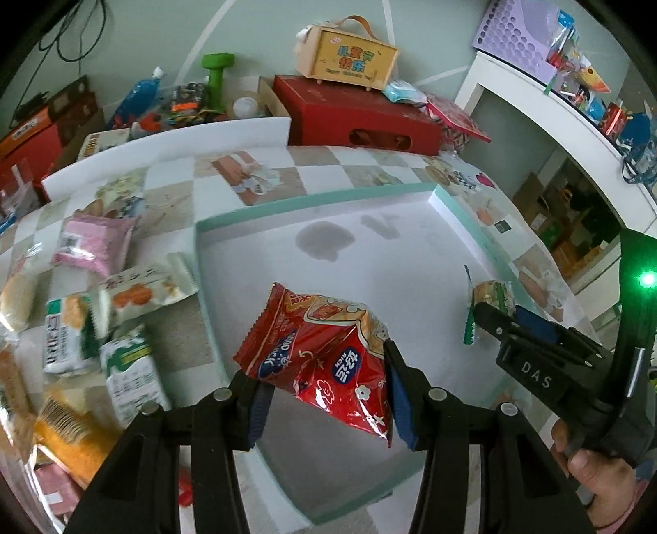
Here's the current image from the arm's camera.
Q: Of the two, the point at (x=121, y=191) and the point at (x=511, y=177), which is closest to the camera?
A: the point at (x=121, y=191)
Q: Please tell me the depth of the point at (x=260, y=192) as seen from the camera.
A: 253 mm
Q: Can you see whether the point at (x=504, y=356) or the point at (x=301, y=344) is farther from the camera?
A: the point at (x=504, y=356)
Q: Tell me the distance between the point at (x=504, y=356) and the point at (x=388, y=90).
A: 615 mm
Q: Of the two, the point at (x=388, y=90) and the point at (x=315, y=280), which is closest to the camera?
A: the point at (x=315, y=280)
